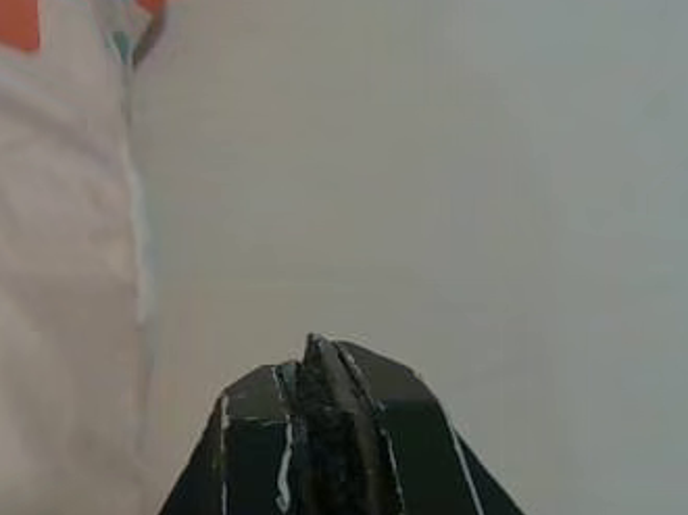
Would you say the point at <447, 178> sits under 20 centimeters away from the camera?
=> Yes
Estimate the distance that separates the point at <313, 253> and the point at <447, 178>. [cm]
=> 3.1
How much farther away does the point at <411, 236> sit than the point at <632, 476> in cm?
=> 2.6
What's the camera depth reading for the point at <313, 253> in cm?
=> 16.4
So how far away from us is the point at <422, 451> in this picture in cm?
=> 7.4
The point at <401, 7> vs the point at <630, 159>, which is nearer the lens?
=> point at <630, 159>
